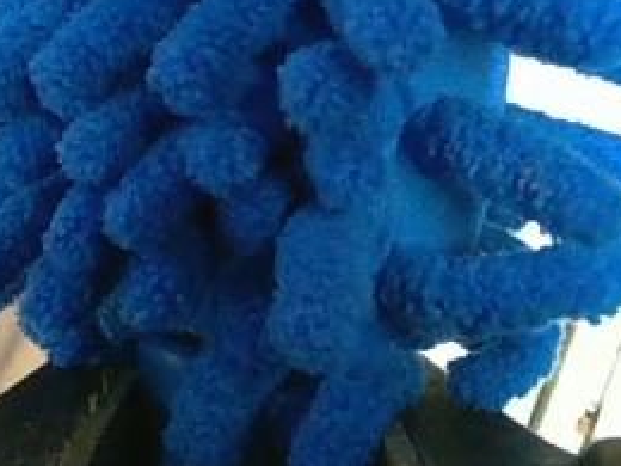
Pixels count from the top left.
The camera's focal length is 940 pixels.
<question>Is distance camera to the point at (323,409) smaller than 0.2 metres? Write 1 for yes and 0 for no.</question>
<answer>1</answer>
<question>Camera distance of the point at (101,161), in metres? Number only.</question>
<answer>0.088</answer>
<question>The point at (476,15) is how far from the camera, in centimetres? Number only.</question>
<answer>8.6</answer>
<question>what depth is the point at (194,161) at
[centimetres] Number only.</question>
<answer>8.6</answer>
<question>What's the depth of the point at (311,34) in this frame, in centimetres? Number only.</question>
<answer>8.7</answer>
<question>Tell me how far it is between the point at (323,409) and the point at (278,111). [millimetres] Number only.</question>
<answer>29</answer>
